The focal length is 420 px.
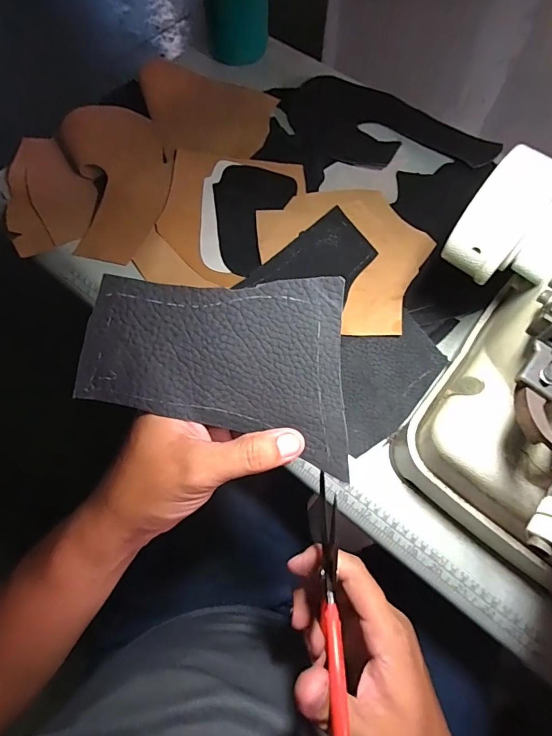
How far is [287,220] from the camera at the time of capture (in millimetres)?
475

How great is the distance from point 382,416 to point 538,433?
198mm

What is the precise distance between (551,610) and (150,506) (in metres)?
0.336

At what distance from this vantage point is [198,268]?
46.7 centimetres

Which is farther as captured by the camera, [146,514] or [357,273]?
[357,273]

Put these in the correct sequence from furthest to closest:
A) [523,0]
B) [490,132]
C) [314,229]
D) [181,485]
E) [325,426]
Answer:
[490,132] → [523,0] → [314,229] → [325,426] → [181,485]

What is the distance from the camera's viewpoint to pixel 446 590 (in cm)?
36.6

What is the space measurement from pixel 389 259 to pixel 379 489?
0.804 ft

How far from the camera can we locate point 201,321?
25.5cm

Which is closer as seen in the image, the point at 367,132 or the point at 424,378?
the point at 424,378

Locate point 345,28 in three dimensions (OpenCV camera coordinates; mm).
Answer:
(188, -923, 1127)

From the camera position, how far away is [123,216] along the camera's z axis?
48.2 cm

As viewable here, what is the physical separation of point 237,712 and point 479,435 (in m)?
0.260

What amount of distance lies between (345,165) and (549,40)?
2.476 ft

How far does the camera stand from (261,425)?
0.881ft

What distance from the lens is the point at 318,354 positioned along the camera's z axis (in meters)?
0.261

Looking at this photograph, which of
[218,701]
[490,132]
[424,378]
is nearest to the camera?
[218,701]

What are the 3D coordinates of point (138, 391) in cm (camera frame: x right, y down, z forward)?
(-8.3, 1.4, 25.3)

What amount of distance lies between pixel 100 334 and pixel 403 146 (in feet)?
1.546

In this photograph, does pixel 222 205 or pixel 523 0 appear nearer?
pixel 222 205

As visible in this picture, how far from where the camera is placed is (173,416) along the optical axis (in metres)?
0.258

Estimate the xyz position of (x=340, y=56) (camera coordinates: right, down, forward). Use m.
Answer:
(0.184, -0.885, 1.178)

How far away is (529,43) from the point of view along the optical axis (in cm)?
89.4
